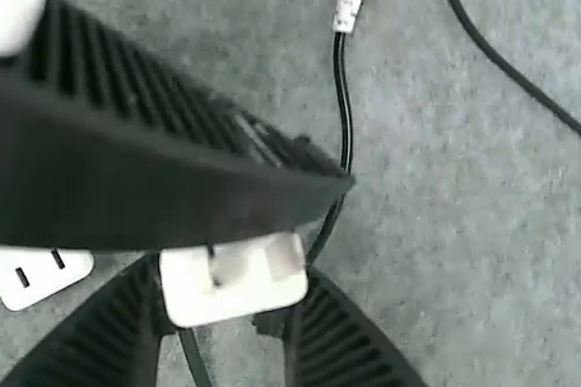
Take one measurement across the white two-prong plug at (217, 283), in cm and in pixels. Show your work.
Physical size ≈ 2.7 cm
Endpoints: (162, 292), (304, 270)
Size in the image = √((304 - 162)² + (292 - 270)²) = 144 px
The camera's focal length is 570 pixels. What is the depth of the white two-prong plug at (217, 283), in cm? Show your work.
Depth = focal length · physical size / size in the image = 570 · 2.7 / 144 = 10.7 cm
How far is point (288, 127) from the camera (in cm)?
23.0
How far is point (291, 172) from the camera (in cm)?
8.2
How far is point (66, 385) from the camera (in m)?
0.09
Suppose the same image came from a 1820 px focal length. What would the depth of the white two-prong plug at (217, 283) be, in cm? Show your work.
Depth = focal length · physical size / size in the image = 1820 · 2.7 / 144 = 34.1 cm
